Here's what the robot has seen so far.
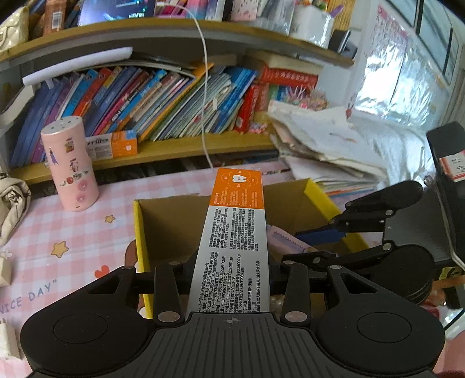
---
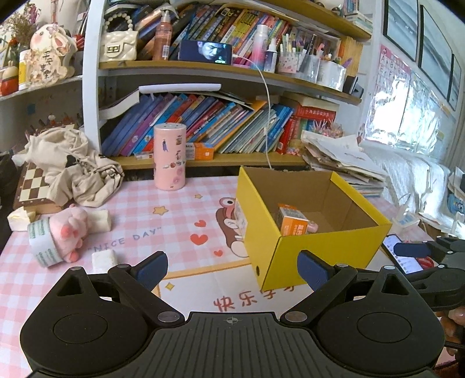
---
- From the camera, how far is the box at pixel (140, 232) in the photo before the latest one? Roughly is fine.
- 0.20 meters
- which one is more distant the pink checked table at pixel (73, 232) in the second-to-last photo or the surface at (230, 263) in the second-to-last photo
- the pink checked table at pixel (73, 232) in the second-to-last photo
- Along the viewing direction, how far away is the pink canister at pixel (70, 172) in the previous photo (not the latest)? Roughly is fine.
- 0.29 meters
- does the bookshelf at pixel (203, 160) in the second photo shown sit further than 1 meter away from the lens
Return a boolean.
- false
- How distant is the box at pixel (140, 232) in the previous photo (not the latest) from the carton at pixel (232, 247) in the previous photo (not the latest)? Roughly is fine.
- 0.12 meters
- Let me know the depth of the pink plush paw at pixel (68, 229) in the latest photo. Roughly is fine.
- 0.27 meters
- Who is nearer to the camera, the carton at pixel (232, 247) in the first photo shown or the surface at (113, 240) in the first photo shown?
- the carton at pixel (232, 247) in the first photo shown
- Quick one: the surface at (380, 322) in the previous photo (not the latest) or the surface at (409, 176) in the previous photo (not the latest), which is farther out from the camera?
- the surface at (409, 176) in the previous photo (not the latest)
